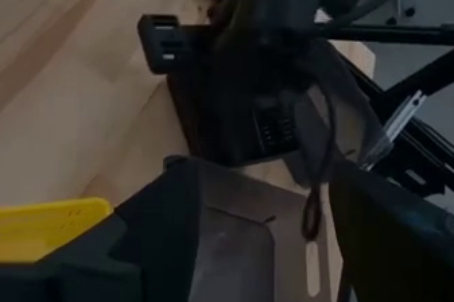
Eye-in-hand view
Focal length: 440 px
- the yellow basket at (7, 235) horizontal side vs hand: left
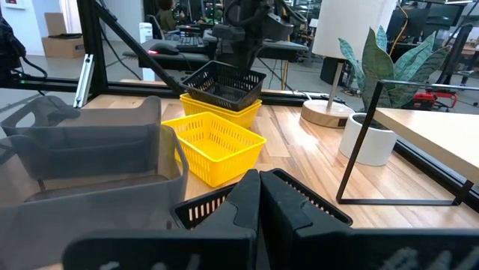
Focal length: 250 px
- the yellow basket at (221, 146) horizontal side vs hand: left
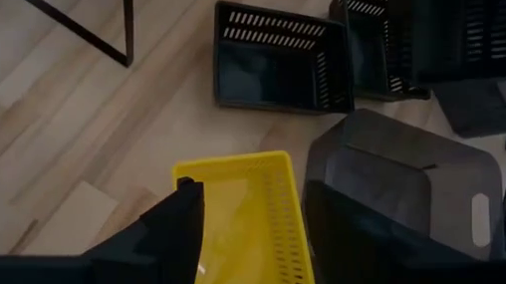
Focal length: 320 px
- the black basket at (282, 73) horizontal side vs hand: right
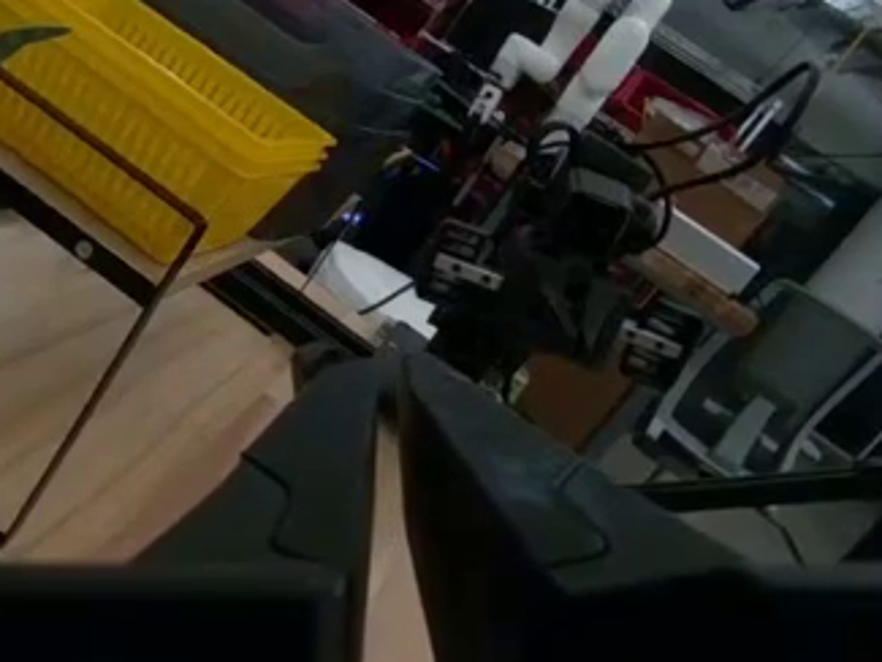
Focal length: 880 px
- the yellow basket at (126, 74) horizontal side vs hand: left
